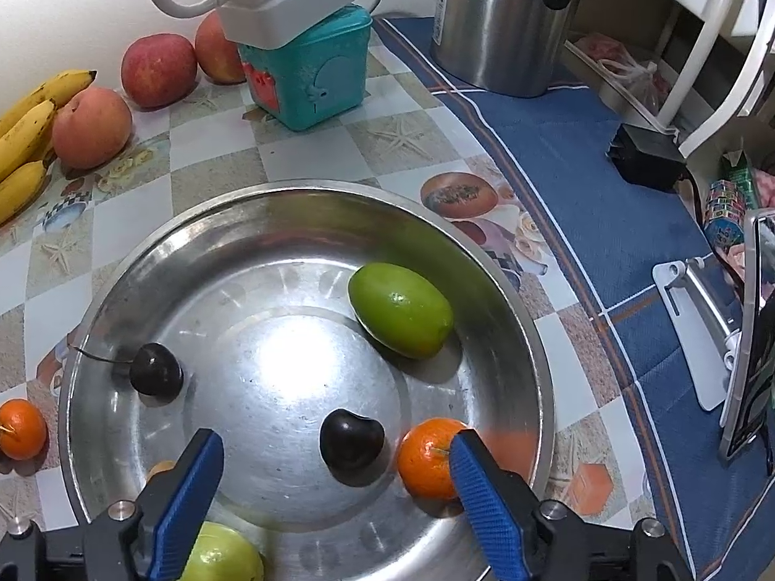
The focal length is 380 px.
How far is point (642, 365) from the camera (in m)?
0.182
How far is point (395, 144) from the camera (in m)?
0.246
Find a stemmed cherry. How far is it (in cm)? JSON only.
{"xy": [157, 369], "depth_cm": 17.8}
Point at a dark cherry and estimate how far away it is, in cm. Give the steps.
Pixel: (351, 446)
Edge pixels: (320, 433), (379, 453)
Apparent size = sqrt((379 - 320)^2 + (453 - 433)^2) = 62 px
Physical size: about 2.8 cm
Depth = focal length * physical size / apparent size = 380 * 2.8 / 62 = 17.2 cm
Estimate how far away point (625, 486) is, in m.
0.158
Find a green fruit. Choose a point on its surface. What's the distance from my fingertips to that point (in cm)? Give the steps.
Where the fingertips would meet: at (336, 440), depth: about 12.9 cm
Green fruit: at (401, 310), depth: about 16.8 cm
Ahead = object depth - fingertip depth = 16.8 - 12.9 = 3.9 cm
Right of the fingertips: about 2.9 cm
Down from the fingertips: about -4.8 cm
Total distance = sqrt(ahead^2 + right^2 + down^2) = sqrt(3.9^2 + 2.9^2 + (-4.8)^2) = 6.8 cm
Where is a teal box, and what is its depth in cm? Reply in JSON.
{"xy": [311, 66], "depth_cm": 20.2}
